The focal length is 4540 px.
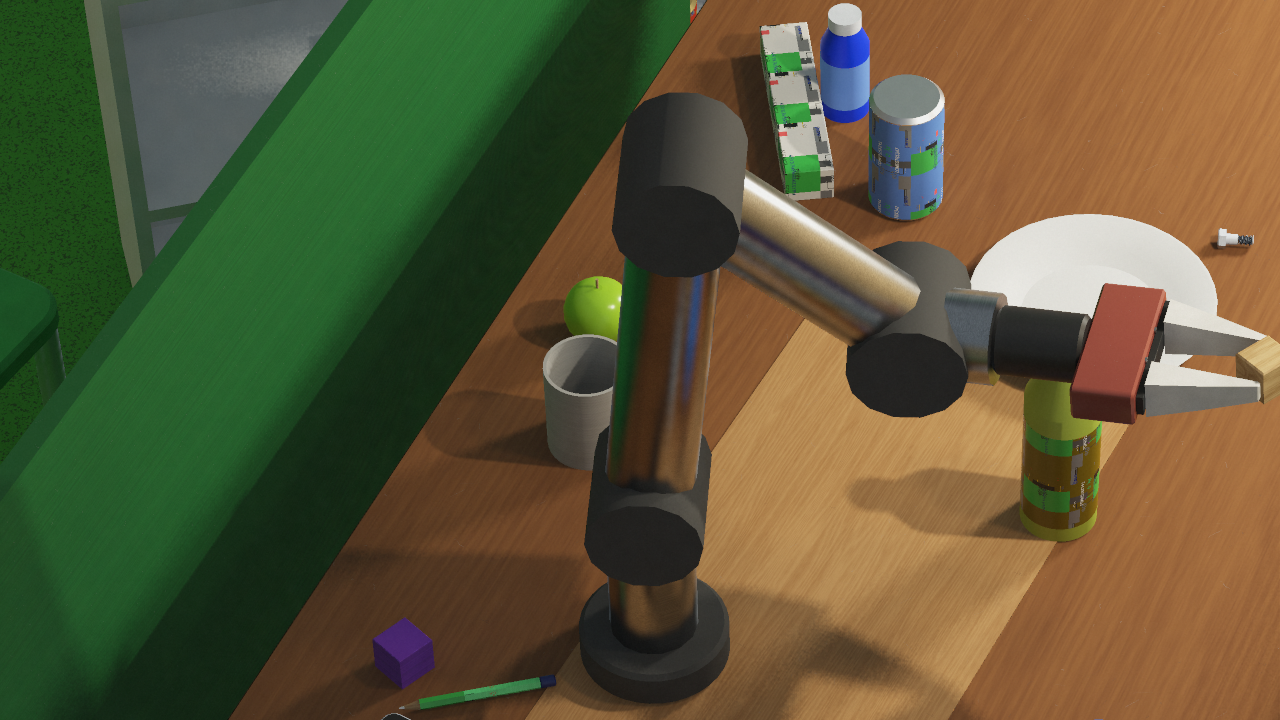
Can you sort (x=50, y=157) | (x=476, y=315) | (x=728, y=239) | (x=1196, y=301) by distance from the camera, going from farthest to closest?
(x=50, y=157) → (x=476, y=315) → (x=1196, y=301) → (x=728, y=239)

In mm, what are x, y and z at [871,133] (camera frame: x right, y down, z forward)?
(203, -198, 3979)

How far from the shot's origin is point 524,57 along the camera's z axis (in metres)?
4.369

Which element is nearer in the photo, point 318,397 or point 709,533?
point 709,533

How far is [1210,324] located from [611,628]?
1.842 ft

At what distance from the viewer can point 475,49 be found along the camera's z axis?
13.926ft

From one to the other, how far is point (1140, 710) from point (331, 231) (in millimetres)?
888

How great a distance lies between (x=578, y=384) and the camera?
3.851 metres

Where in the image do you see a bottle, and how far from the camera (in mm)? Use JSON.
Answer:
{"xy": [845, 65], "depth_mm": 4073}

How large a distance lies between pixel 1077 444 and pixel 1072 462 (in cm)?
2.0

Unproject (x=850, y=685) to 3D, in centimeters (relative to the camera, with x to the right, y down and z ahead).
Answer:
(16.9, 26.1, 364.6)

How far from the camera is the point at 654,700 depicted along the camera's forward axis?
363.2 cm

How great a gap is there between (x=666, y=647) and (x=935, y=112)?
59.8 cm

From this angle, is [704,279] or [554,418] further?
[554,418]

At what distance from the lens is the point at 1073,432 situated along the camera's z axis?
3.658m

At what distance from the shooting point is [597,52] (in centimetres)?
455.4

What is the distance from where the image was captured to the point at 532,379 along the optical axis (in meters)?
3.904

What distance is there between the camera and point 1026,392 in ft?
12.041
